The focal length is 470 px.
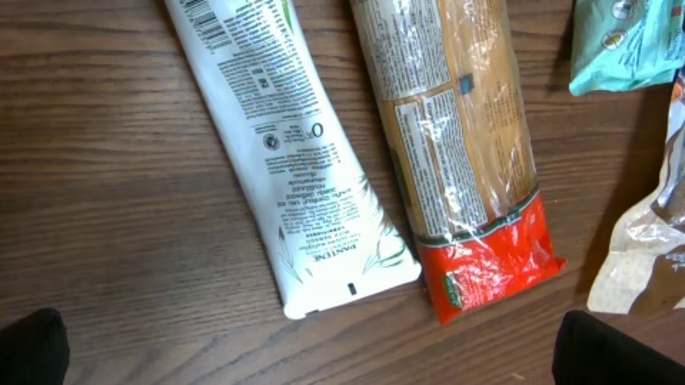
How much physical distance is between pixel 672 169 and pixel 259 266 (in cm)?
27.7

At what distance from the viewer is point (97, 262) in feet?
0.706

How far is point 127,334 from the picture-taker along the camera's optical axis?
0.753 feet

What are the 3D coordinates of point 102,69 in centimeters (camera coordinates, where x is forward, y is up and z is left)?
(19.6, 5.5, 10.7)

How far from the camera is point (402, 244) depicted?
240 mm

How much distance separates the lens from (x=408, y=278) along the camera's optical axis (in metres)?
0.252

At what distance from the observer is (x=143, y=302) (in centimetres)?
22.9

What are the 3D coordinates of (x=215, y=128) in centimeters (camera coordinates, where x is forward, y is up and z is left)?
(22.3, 3.2, 6.3)

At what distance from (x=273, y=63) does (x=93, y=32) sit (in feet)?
0.279

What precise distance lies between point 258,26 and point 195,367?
182mm

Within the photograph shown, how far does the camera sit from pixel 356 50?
0.244 m

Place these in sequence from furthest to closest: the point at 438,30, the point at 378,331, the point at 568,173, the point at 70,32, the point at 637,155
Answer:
the point at 637,155
the point at 568,173
the point at 378,331
the point at 438,30
the point at 70,32

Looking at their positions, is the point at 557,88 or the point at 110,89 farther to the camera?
the point at 557,88

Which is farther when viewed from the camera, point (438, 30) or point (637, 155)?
point (637, 155)

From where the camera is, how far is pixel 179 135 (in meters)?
0.217

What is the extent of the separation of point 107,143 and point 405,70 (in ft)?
0.469

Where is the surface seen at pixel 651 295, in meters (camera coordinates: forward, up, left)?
(0.373, -0.077, -0.233)

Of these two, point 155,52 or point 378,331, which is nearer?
point 155,52

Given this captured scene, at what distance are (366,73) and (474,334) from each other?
19.3cm

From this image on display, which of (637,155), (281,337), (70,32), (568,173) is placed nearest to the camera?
(70,32)

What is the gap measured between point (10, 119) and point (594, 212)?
1.186ft

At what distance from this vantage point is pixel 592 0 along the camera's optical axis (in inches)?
11.16

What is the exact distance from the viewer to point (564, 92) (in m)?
0.309
